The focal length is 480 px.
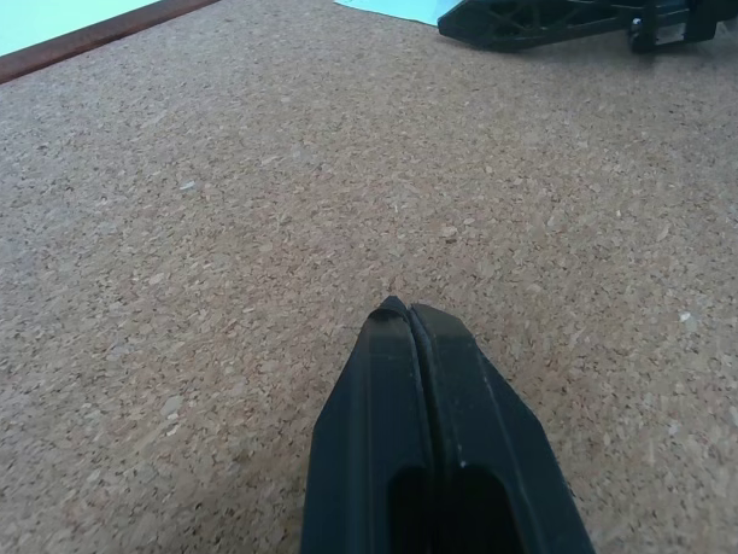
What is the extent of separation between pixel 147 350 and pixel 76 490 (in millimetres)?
29

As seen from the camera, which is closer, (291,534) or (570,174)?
(291,534)

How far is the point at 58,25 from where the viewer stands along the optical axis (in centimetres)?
21.1

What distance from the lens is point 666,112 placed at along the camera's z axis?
0.160 meters

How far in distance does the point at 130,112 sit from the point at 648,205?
167 mm

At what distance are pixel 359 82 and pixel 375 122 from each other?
28mm

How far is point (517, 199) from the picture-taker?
132mm

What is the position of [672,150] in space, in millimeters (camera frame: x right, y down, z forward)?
(95, -40, 147)

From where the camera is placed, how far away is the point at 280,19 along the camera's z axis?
0.213m

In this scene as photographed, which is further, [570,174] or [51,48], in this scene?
[51,48]

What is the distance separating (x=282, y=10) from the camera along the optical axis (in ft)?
0.721

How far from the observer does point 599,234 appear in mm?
123

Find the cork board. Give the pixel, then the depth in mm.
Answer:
(223, 226), 126 mm

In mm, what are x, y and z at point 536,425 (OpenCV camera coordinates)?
(25, 22, 69)

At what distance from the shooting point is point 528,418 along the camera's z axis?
0.230ft

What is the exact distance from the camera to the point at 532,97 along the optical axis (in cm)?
16.7

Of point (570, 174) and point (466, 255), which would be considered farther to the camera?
point (570, 174)

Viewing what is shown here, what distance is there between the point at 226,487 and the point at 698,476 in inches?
3.30
